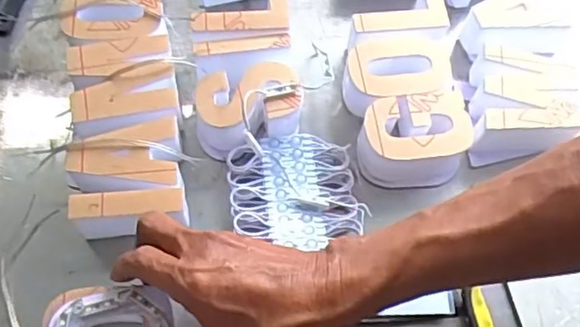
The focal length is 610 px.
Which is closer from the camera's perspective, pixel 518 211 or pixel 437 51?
pixel 518 211

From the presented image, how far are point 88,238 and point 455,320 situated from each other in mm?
289

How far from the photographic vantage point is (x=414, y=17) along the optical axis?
526 mm

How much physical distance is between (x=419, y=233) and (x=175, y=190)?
18.7cm

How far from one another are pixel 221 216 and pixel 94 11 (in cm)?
20.2

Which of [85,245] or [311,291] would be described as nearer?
[311,291]

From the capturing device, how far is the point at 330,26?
574mm

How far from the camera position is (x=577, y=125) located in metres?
0.491

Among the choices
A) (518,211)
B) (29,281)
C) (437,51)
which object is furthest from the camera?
(437,51)

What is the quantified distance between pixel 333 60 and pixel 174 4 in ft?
0.517

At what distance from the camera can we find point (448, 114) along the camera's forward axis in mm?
491

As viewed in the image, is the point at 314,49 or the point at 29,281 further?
the point at 314,49

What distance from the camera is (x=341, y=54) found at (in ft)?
1.872

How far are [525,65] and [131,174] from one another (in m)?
0.335

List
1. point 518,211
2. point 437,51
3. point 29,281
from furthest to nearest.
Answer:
point 437,51, point 29,281, point 518,211

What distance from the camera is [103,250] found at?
0.472 m

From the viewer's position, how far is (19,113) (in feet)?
1.691

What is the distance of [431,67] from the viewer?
50.8 cm

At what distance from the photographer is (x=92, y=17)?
50.6cm

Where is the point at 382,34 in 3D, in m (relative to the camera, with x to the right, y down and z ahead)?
(0.079, -0.110, 0.519)

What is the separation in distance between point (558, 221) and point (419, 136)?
16.3 centimetres

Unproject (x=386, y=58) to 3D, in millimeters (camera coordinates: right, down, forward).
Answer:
(81, -88, 508)

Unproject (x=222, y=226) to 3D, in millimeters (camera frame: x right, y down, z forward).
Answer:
(-54, 50, 481)
